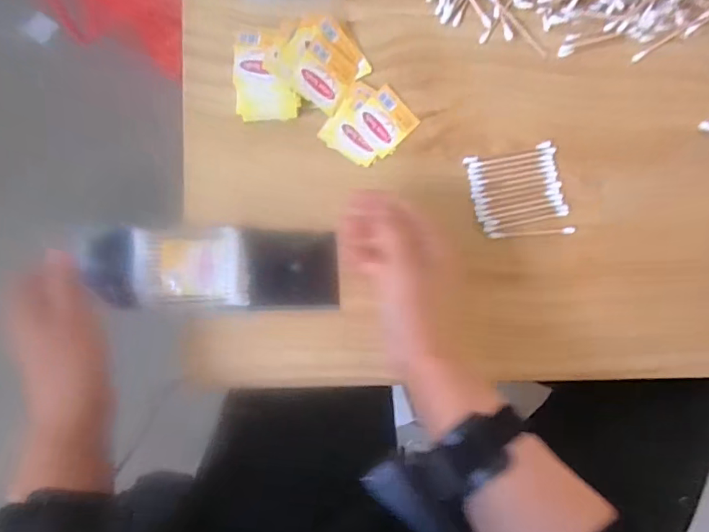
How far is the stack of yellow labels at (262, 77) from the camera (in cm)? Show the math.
Endpoints: (266, 30), (266, 122)
Physical size ≈ 6.7 cm
Size in pixels = 122 - 30 = 92 px
Focal length ≈ 480 px
Depth = focal length * physical size / size in pixels = 480 * 6.7 / 92 = 35.0 cm
